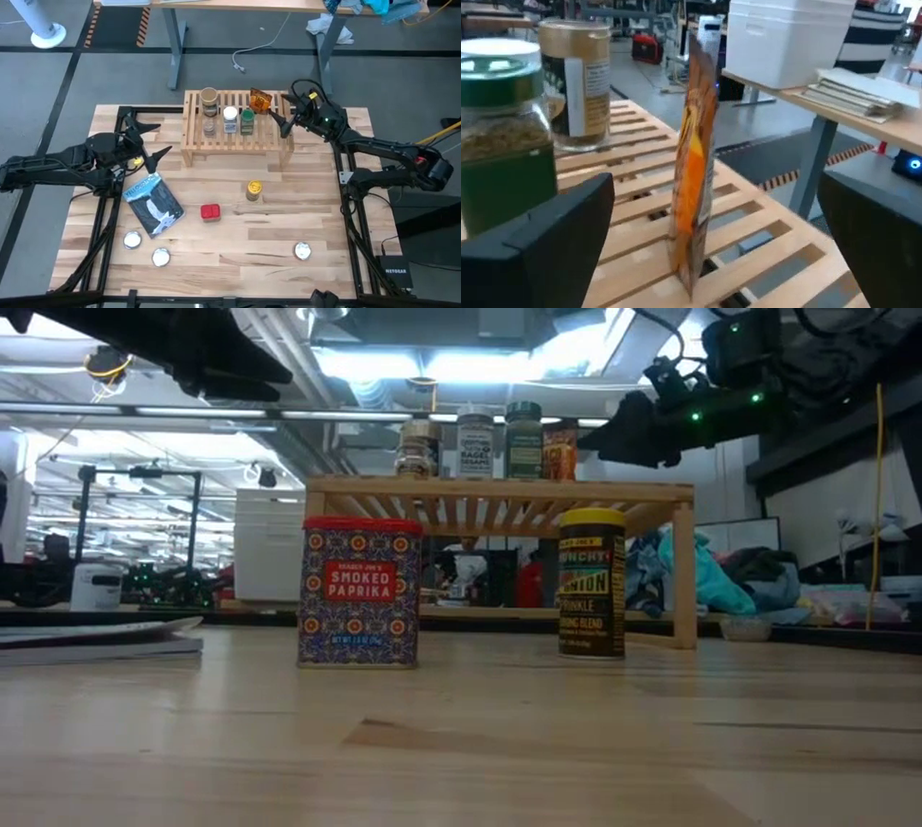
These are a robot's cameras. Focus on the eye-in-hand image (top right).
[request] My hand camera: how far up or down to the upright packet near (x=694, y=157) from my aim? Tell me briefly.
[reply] 0.1 centimetres up.
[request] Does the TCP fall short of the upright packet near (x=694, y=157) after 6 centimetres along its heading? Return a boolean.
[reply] False
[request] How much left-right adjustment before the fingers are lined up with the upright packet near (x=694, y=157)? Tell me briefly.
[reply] Close to 0.8 centimetres to the left.
